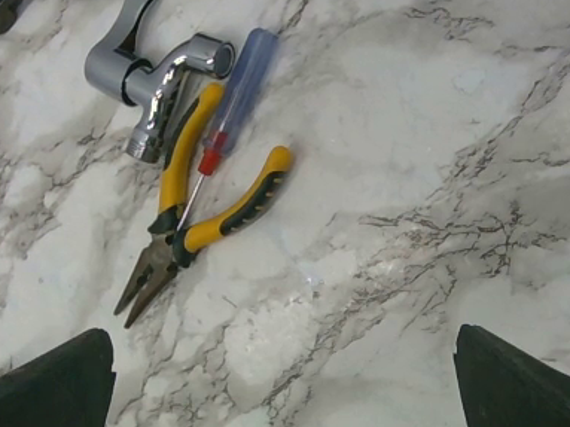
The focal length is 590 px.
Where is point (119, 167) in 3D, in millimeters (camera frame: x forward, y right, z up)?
(376, -104, 29)

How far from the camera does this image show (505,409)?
4.21 inches

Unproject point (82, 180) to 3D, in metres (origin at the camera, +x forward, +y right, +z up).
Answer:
(0.391, -0.133, 0.021)

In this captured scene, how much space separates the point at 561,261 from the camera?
263 mm

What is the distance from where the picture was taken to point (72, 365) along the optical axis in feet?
0.397

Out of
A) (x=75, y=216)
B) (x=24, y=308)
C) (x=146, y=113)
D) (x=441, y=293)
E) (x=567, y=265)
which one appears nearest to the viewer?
(x=567, y=265)

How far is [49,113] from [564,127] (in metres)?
0.316

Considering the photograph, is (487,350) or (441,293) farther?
(441,293)

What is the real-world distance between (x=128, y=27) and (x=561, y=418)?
32.6cm

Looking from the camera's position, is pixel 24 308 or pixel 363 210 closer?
pixel 363 210

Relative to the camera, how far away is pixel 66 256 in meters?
0.403

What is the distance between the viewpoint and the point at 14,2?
0.396m

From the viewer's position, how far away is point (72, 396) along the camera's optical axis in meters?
0.120

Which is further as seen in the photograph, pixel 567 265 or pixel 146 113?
pixel 146 113

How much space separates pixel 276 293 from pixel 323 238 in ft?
0.145

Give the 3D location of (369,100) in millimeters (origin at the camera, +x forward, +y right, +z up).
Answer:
(300, 43, 57)

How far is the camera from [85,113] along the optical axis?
38.5 cm

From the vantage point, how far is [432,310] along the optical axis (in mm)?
292

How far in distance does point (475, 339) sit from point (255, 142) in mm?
221

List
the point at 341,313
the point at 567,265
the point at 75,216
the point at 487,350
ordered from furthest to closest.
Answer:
the point at 75,216
the point at 341,313
the point at 567,265
the point at 487,350

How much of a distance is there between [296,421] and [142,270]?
0.132 meters

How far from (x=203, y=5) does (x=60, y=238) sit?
18.4cm

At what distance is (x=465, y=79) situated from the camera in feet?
0.913
